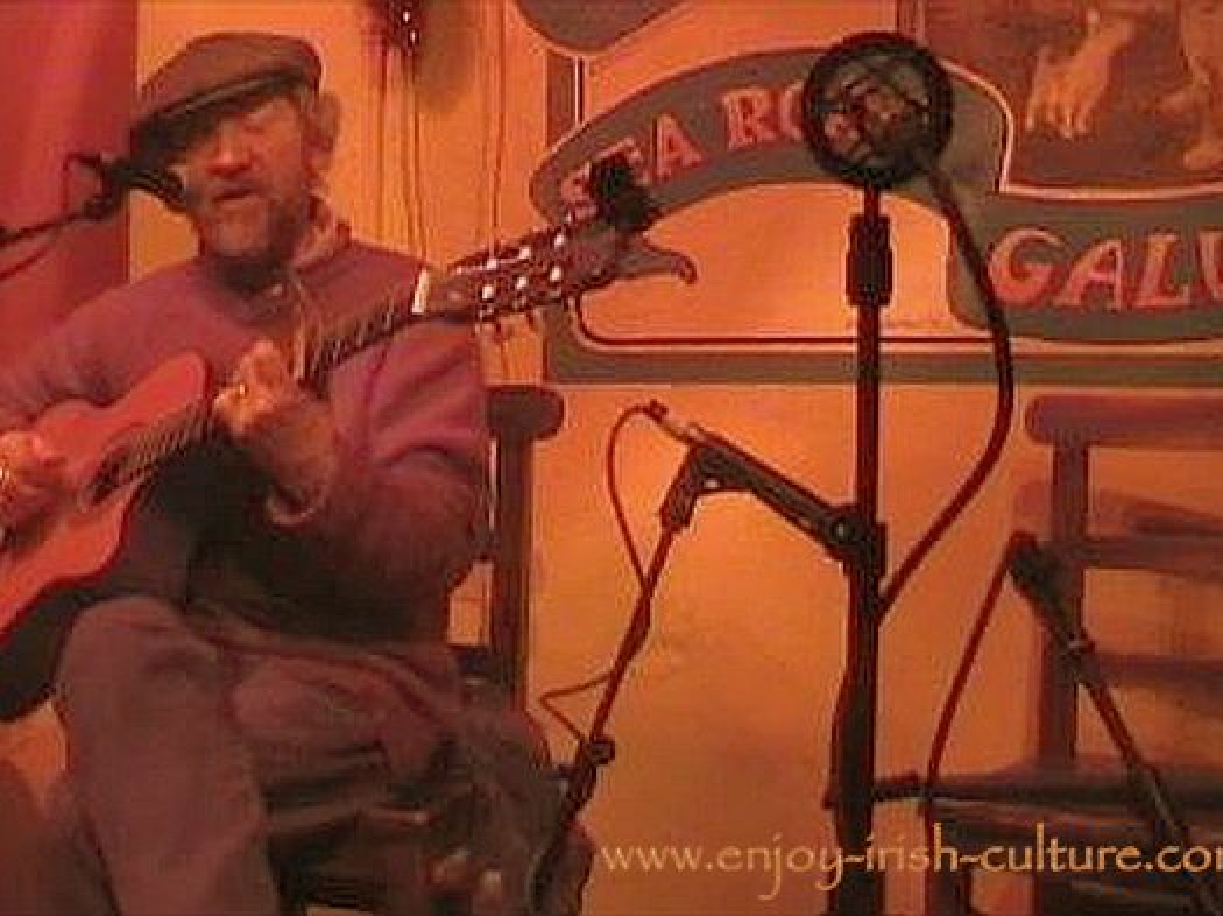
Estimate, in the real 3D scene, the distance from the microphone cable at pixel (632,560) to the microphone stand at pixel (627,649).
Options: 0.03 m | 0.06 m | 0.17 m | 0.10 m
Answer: 0.10 m
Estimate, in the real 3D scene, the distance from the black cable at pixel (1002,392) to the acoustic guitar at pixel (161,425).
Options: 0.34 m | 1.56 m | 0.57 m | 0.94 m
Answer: 0.94 m
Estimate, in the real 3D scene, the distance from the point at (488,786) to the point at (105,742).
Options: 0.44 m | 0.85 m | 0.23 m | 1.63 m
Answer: 0.44 m
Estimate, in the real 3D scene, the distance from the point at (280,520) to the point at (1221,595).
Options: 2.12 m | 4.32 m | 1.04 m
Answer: 1.04 m
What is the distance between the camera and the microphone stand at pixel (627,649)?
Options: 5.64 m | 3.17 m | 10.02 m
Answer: 3.17 m
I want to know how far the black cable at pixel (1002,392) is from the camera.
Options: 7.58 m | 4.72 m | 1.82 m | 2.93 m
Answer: 2.93 m
